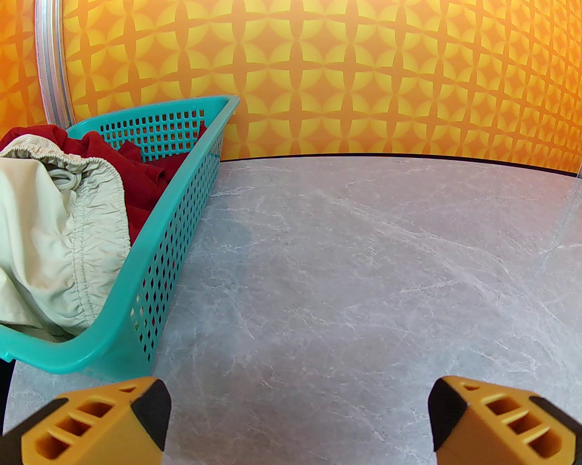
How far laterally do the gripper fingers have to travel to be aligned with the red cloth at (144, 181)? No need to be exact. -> left by 14 cm
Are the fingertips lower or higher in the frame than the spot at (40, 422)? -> higher
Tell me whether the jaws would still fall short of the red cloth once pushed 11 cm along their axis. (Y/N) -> Y
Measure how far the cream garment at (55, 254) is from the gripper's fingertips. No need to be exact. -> ~17 cm
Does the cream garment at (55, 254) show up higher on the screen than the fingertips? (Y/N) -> Y
